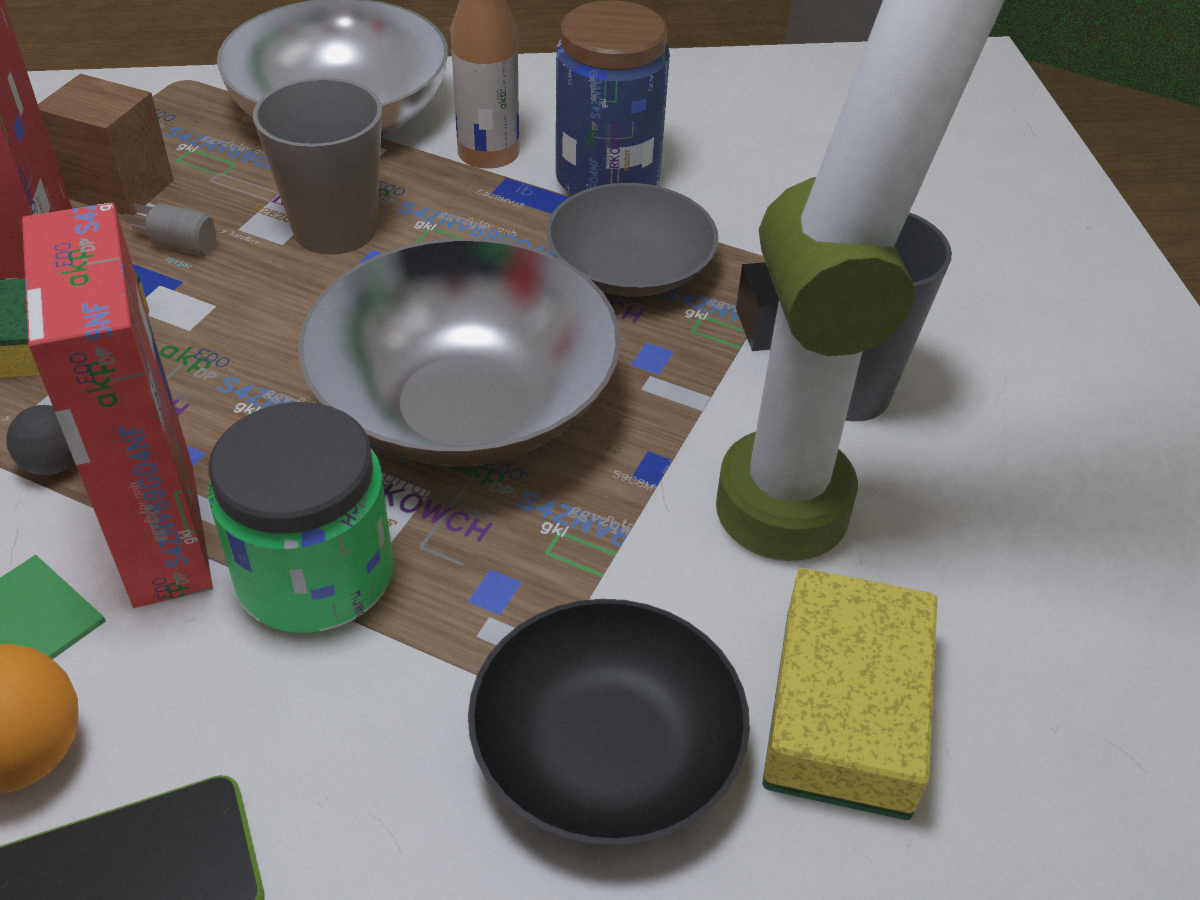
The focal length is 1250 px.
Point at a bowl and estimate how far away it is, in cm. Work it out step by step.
Pixel: (608, 721)
Edge pixels: (468, 722), (749, 722)
Size in the image = 749 - 468 = 281 px
Actual size ~ 13.2 cm
Depth = focal length * actual size / size in the image = 1250 * 13.2 / 281 = 58.7 cm
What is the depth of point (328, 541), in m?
0.60
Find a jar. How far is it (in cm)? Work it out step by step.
Pixel: (610, 95)
Edge pixels: (556, 97), (665, 98)
Size in the image = sqrt((665 - 556)**2 + (98 - 97)**2) = 109 px
Actual size ~ 7.5 cm
Depth = focal length * actual size / size in the image = 1250 * 7.5 / 109 = 86.0 cm
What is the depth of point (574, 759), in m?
0.60
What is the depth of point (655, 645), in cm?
63.3
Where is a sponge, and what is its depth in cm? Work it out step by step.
Pixel: (854, 695)
Edge pixels: (841, 805), (875, 582)
Size in the image = sqrt((875 - 841)**2 + (805 - 582)**2) = 226 px
Actual size ~ 11.3 cm
Depth = focal length * actual size / size in the image = 1250 * 11.3 / 226 = 62.5 cm
